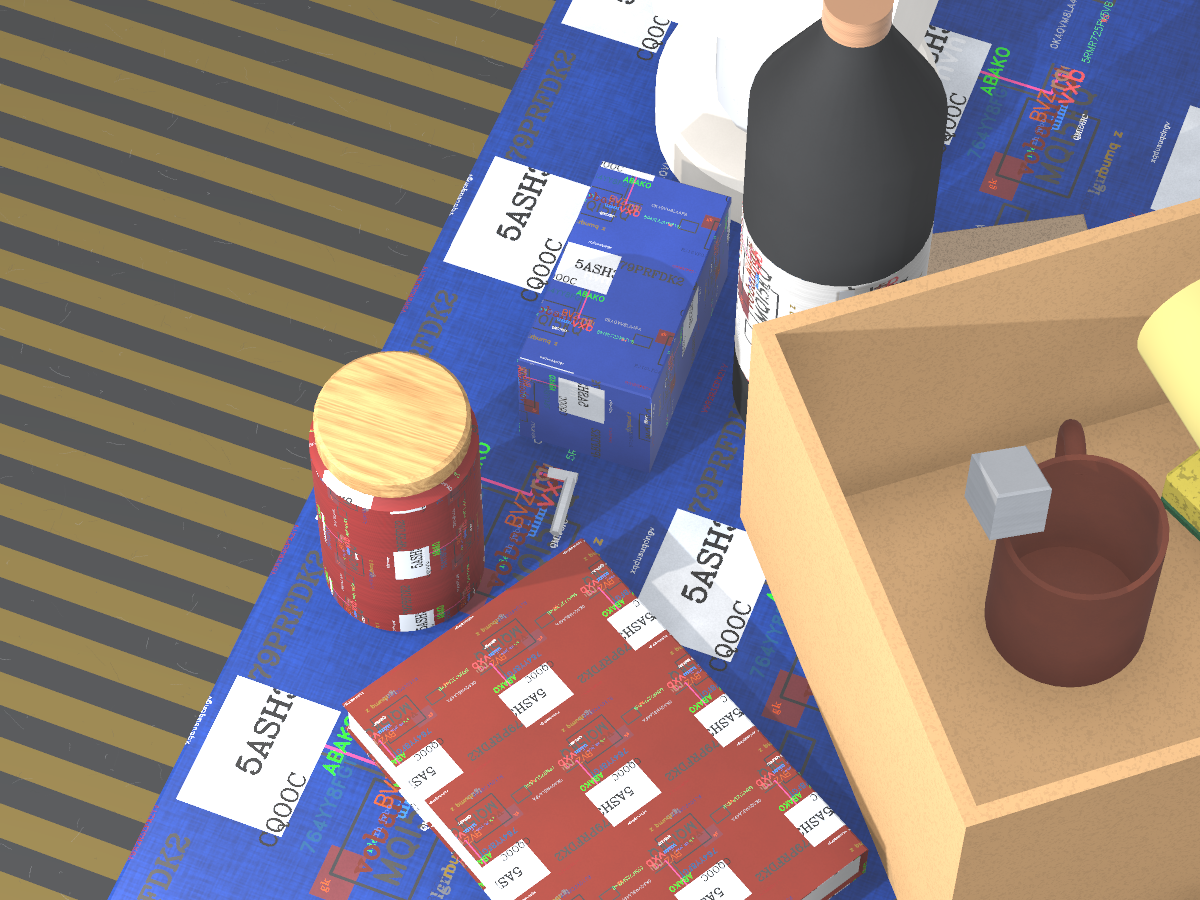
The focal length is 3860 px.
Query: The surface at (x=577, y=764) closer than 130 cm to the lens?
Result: No.
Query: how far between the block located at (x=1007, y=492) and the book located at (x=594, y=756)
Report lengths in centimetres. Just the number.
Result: 23
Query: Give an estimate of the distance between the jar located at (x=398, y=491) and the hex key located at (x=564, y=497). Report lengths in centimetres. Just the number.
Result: 16
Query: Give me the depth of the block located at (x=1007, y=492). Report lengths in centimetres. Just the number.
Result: 172
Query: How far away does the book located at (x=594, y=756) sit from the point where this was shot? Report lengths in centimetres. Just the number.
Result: 177
